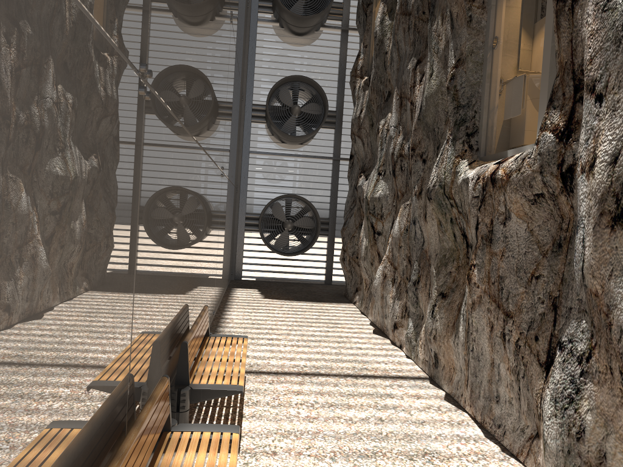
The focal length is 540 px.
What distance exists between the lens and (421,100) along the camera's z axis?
7.53 metres

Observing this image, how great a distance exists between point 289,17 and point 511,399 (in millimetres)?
11844

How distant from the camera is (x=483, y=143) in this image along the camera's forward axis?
5790 mm

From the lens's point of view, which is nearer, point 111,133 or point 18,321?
point 18,321

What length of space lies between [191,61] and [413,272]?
438 centimetres

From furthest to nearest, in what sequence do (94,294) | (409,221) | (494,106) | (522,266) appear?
(409,221), (494,106), (522,266), (94,294)

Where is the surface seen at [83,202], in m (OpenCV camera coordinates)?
(-0.84, -0.12, 1.99)

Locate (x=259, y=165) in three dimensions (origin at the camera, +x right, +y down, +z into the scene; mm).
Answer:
(-1448, -1906, 15022)

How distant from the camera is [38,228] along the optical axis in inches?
62.9

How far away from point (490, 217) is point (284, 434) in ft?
8.71

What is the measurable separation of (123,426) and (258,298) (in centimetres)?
919

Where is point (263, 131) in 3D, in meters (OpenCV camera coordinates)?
(-1.36, -2.89, 15.20)

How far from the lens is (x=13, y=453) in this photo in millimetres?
1520

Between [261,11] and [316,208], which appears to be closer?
[316,208]

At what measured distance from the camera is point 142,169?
294 cm

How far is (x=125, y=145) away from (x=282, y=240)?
11880 millimetres

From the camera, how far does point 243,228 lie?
15.1 m

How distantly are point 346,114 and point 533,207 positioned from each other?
11.5m

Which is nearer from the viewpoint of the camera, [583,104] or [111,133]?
[111,133]

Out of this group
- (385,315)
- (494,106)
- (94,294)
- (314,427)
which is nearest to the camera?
(94,294)

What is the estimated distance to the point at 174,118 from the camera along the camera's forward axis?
12.8 feet

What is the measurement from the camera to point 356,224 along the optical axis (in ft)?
40.3

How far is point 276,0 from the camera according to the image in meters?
13.8
